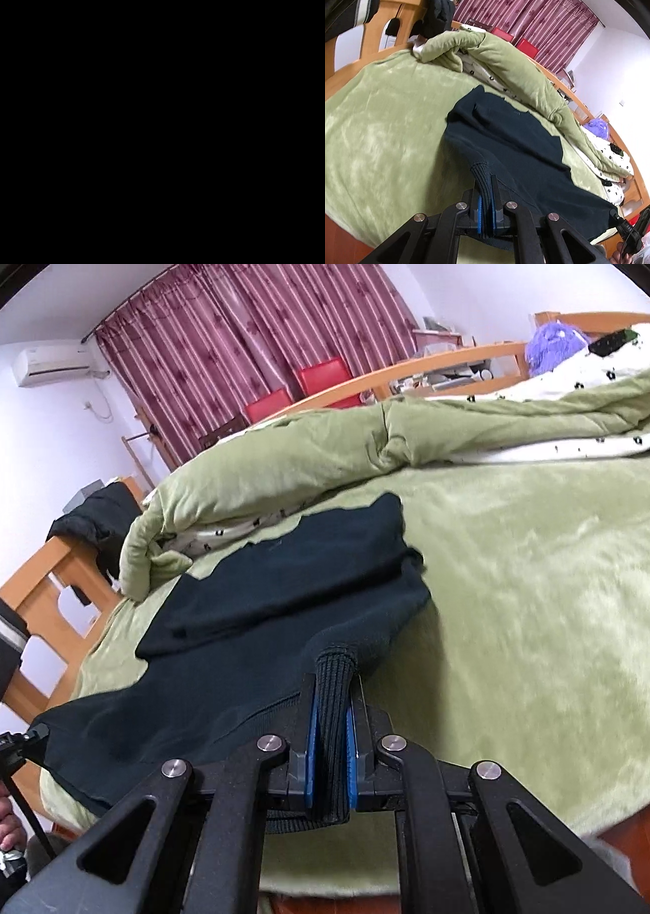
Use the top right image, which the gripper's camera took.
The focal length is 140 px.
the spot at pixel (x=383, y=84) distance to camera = 34.4 cm
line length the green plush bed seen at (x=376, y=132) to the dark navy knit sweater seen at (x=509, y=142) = 38.3 cm
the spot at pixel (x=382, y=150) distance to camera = 21.5 cm
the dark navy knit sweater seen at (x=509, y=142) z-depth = 43.7 cm
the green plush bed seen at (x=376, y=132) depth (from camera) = 23.3 cm
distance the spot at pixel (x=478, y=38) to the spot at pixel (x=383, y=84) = 50.8 cm
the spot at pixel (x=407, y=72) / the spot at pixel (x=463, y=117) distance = 34.3 cm
